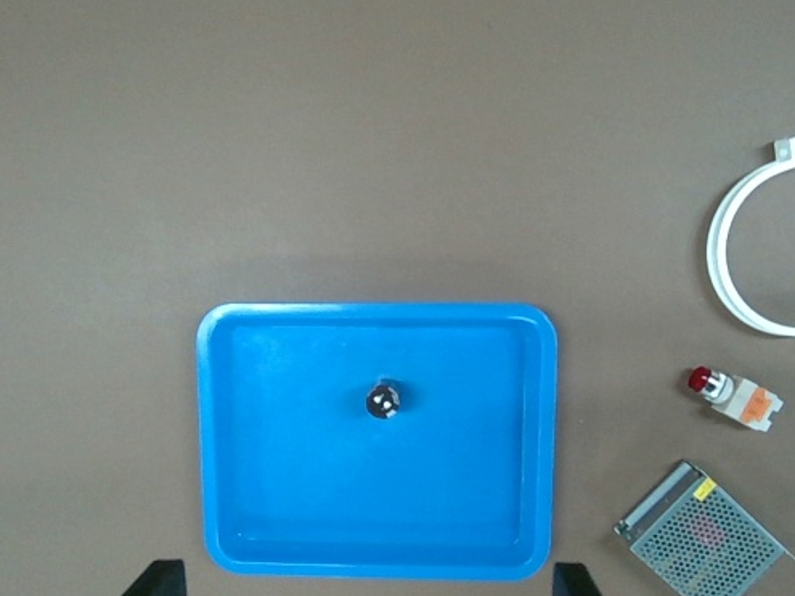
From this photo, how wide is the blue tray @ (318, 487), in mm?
333 millimeters
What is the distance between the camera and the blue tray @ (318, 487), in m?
0.619 meters
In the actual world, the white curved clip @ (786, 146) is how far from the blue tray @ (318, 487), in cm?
53.5 centimeters
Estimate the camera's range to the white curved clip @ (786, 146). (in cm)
55.0 centimeters
